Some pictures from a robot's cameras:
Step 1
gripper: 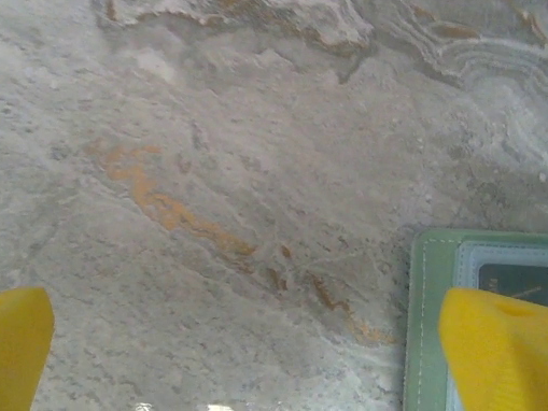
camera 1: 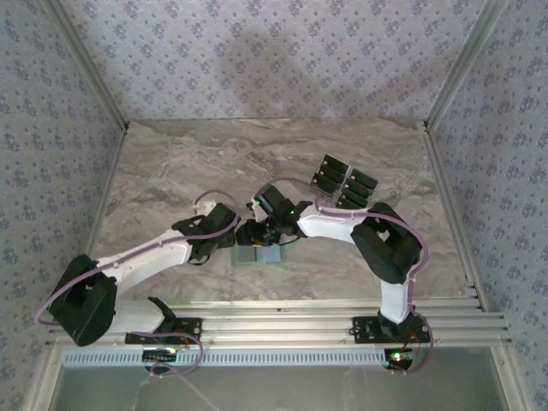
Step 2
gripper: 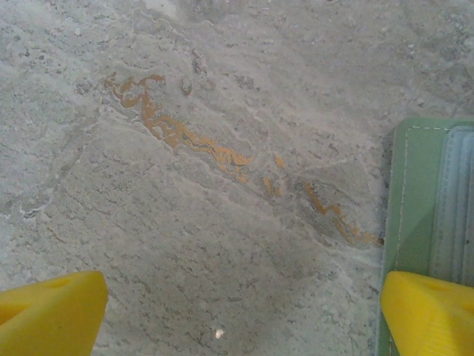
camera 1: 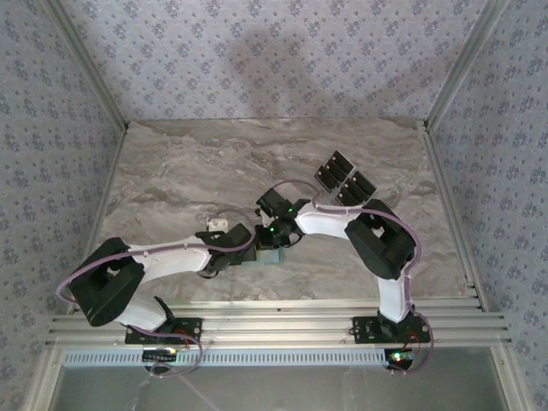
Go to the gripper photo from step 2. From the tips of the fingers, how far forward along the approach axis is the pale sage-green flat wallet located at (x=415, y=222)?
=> 0.011m
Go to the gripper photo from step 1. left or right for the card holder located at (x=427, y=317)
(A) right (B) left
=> (A) right
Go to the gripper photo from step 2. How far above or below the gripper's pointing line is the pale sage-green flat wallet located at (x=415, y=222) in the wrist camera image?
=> 0.018m up
